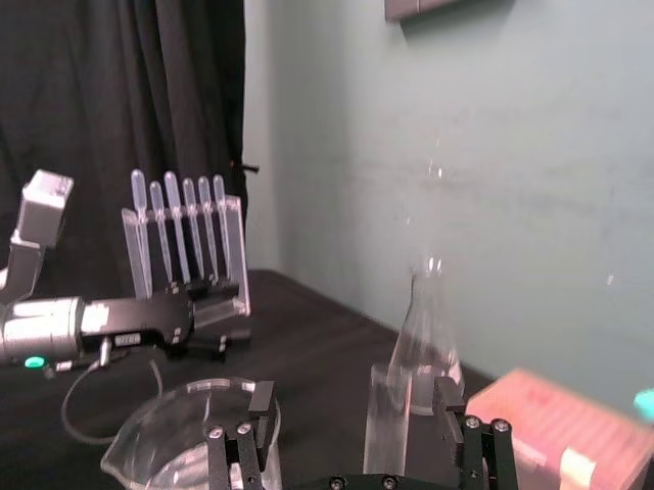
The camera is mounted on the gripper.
Give the depth of the point at <90, 125> relative to the camera. In inches, please. Tell me briefly. The depth is 42.5 inches.
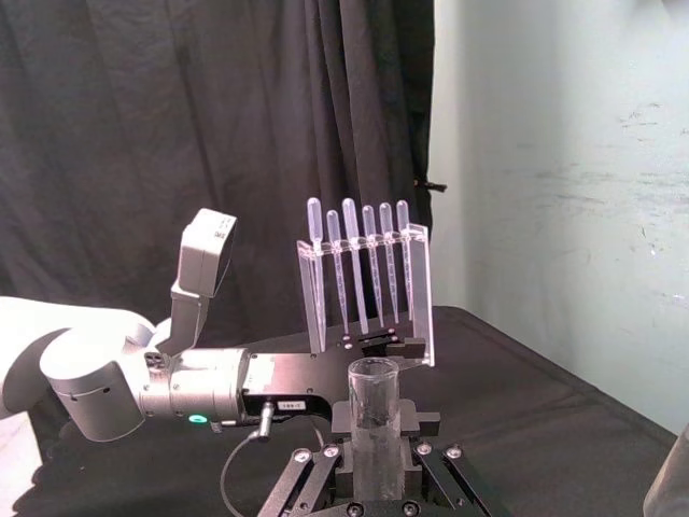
Give the depth of the point at <138, 130> relative to the camera. In inches, please. Tell me briefly. The depth is 43.1 inches.
